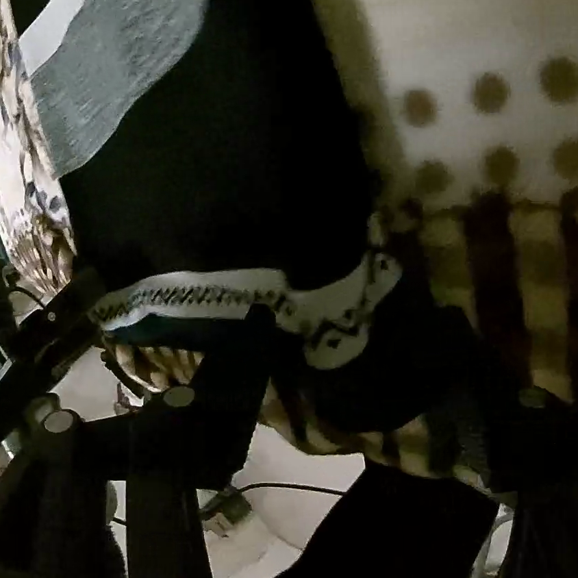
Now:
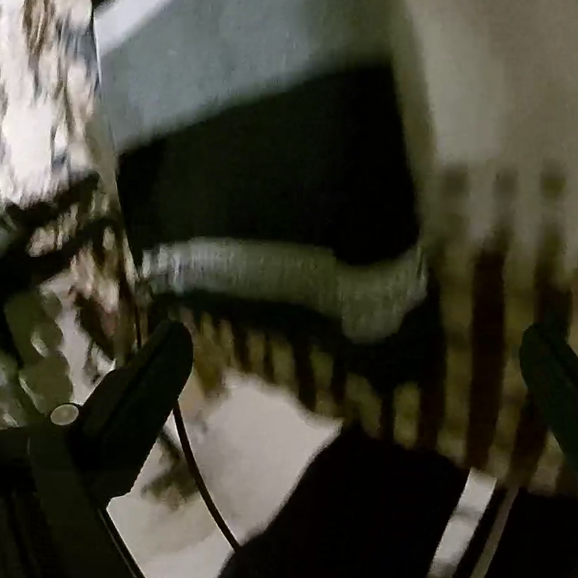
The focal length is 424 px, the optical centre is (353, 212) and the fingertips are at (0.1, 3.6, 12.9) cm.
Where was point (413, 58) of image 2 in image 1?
out of view
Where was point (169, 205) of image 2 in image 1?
[115, 226]
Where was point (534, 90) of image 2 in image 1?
out of view
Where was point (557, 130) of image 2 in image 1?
out of view
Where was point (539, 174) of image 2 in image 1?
[532, 64]
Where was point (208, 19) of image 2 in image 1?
[118, 1]
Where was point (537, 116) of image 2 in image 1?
out of view
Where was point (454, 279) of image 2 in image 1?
[441, 249]
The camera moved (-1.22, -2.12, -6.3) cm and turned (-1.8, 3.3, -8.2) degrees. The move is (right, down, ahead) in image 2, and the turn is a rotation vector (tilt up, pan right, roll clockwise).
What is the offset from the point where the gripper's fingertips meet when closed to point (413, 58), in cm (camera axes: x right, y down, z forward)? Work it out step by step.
Match in image 1: out of view, so can't triangulate
Depth by eye ≈ 16.0 cm
Right of the camera ≈ 2.4 cm
Down from the camera ≈ -6.2 cm
Offset = (right, down, depth) - fingertips = (2.4, -6.2, 16.0) - (0.1, 3.6, 12.9) = (2.3, -9.8, 3.1) cm
Between the fingers? no
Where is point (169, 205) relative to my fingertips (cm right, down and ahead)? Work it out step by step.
Match in image 1: (115, 226)
Lens distortion: too large to triangulate
Depth by eye ≈ 28.1 cm
Right of the camera ≈ -13.0 cm
Down from the camera ≈ -0.6 cm
Offset = (right, down, depth) - fingertips = (-13.0, -0.6, 28.1) - (0.1, 3.6, 12.9) = (-13.1, -4.2, 15.2) cm
Between the fingers? no
